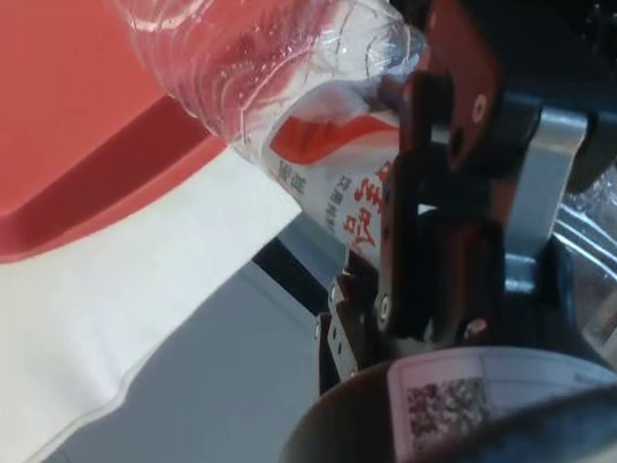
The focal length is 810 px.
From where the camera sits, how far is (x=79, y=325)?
1.656 feet

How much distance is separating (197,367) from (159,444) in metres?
0.120

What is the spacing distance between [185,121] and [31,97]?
8.9cm

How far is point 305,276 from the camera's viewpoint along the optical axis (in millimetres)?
1298

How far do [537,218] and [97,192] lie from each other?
294 mm

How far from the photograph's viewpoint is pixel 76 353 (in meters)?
0.525

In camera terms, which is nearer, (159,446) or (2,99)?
(2,99)

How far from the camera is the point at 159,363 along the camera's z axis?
1196 mm

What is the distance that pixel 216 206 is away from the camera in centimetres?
54.5

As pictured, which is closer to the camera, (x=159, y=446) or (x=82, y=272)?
(x=82, y=272)

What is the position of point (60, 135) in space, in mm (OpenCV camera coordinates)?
(-115, -45, 380)

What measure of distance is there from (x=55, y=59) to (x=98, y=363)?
0.868 feet

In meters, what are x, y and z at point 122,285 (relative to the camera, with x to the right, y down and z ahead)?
(-0.118, 0.034, 0.515)

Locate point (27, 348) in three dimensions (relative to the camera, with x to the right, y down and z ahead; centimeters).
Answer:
(-16.4, 6.9, 47.7)

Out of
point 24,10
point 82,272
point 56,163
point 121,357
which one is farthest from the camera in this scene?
point 121,357

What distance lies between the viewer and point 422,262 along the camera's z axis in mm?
160

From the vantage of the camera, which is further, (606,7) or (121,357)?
(606,7)

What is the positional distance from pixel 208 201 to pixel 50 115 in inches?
6.93

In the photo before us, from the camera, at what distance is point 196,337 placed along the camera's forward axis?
1207mm

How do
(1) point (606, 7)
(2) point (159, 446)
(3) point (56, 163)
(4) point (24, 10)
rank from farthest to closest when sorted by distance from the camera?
1. (1) point (606, 7)
2. (2) point (159, 446)
3. (3) point (56, 163)
4. (4) point (24, 10)

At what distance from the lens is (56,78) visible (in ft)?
1.170

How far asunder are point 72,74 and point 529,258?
10.63 inches

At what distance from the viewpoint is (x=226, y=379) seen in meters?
1.166
